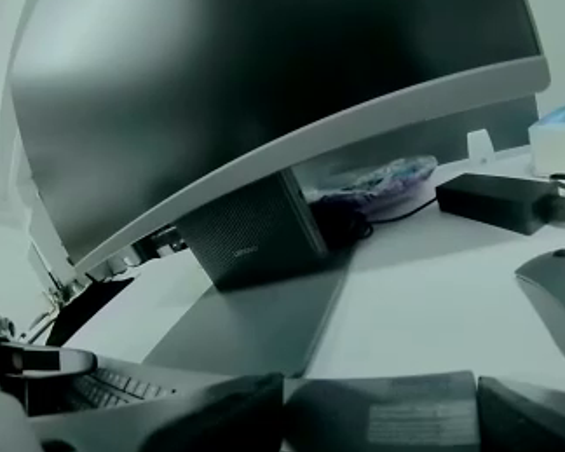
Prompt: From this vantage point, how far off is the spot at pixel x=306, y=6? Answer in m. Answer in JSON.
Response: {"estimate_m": 0.111}

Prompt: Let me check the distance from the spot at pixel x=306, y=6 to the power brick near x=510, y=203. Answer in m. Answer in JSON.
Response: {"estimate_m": 0.207}

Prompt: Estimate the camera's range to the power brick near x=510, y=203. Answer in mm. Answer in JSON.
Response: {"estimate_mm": 166}

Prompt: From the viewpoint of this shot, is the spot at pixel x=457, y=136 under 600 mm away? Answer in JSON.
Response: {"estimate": true}

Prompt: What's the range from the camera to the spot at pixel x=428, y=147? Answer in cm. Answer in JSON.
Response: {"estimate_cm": 40.1}

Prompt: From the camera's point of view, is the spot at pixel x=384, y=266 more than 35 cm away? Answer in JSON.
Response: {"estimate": false}

